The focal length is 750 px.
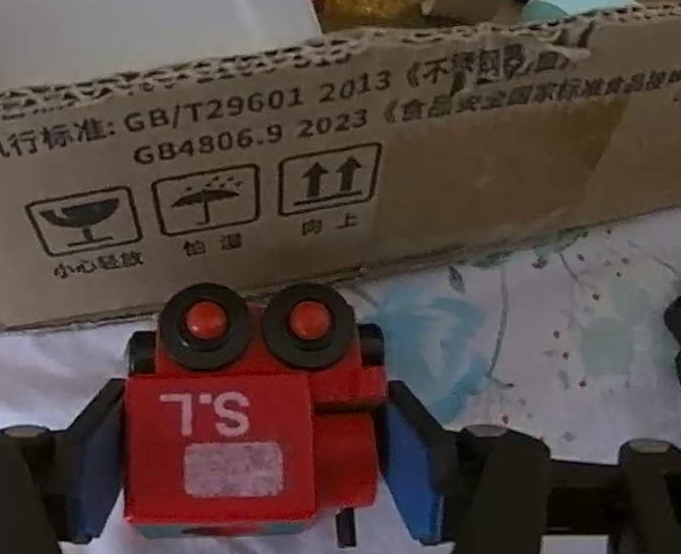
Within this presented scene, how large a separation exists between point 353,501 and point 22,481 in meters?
0.070

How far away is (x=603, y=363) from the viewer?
18.1 centimetres

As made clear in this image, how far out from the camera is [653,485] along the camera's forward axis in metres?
0.087

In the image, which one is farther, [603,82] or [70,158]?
[603,82]

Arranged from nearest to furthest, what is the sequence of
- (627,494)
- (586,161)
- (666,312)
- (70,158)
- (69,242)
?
1. (627,494)
2. (70,158)
3. (69,242)
4. (586,161)
5. (666,312)

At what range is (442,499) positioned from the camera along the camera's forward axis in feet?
0.348

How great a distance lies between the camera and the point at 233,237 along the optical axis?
15.3 cm

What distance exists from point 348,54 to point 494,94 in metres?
0.034

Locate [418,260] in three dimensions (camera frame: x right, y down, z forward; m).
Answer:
(0.019, -0.004, 0.183)

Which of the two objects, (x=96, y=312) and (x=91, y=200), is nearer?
(x=91, y=200)

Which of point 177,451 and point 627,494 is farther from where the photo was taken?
point 177,451

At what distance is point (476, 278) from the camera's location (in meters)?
0.190

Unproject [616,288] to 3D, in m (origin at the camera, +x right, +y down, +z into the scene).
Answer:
(0.075, 0.004, 0.193)

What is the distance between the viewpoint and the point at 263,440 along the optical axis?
13.2 centimetres

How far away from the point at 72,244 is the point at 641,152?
5.11 inches

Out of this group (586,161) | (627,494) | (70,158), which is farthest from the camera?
(586,161)

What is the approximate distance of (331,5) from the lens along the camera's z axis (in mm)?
190

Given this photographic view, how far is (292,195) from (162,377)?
1.71 inches

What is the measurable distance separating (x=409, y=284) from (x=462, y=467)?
84 mm

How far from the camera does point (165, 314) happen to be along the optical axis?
14.2 cm

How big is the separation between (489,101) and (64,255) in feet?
0.292

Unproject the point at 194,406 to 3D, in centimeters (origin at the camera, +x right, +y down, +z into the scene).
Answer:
(-2.6, 2.4, 13.2)

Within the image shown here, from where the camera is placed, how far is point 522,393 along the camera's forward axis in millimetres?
175
